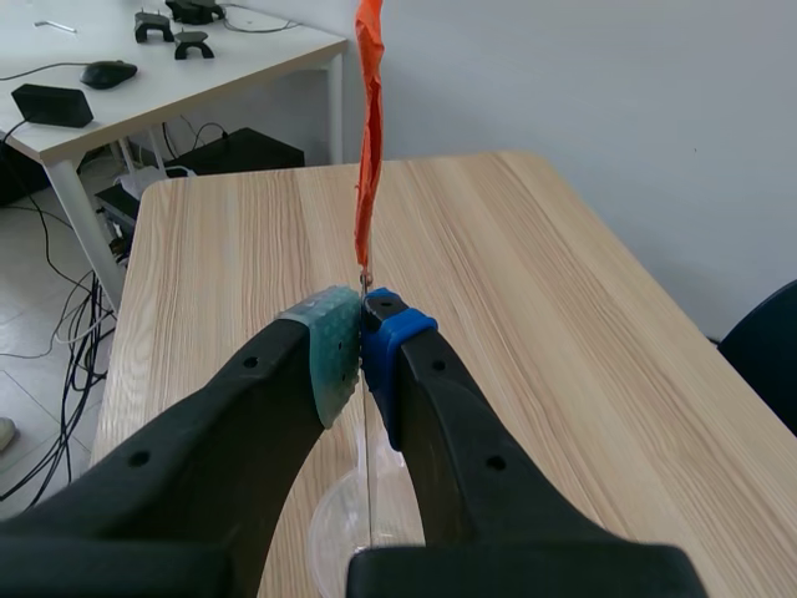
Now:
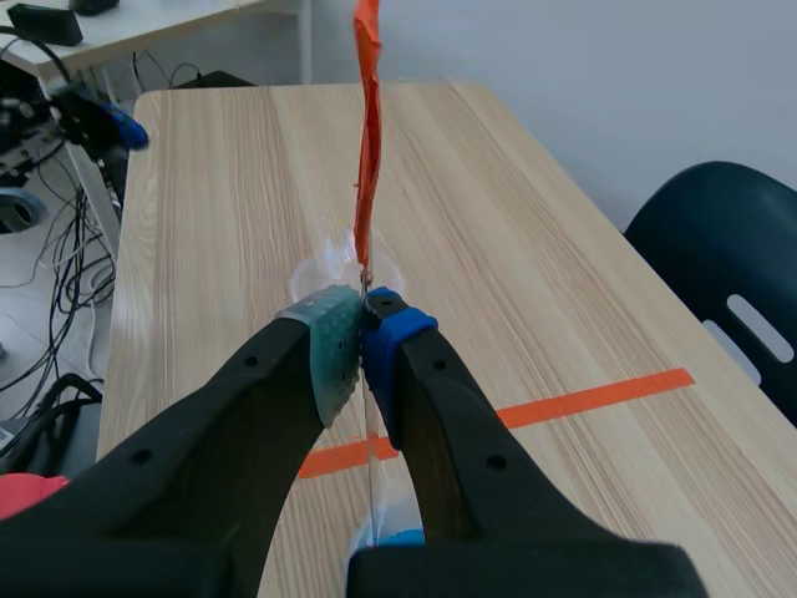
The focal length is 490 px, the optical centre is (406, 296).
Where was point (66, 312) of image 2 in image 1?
[81, 389]
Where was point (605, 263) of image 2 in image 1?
[722, 416]
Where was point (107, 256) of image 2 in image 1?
hidden
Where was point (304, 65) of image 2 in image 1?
[334, 126]
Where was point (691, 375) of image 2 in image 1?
out of view
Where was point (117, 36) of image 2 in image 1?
[131, 112]
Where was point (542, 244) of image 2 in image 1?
[635, 388]
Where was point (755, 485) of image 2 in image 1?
out of view
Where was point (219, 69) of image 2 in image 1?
[247, 126]
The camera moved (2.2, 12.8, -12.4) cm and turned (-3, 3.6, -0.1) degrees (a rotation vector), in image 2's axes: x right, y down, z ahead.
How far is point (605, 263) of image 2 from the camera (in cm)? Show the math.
In image 1: (722, 416)
Lens distortion: small
Without the rotation = (722, 416) rotated by (3, -3.6, 0.1) degrees = (677, 386)
Shift in y = 386 − 263 = 123 px
Pixels from centre = 386 − 296 = 90 px
Depth = (focal length × move down − pixels from centre × move ahead) ÷ shift = (490 × 12.8 − 90 × (-12.4)) ÷ 123 = (6272 − (-1116)) ÷ 123 = 7388 ÷ 123 = 60.1 cm
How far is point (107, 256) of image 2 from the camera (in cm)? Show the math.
In image 1: hidden, so can't triangulate
Depth by eye ≈ 136.2 cm
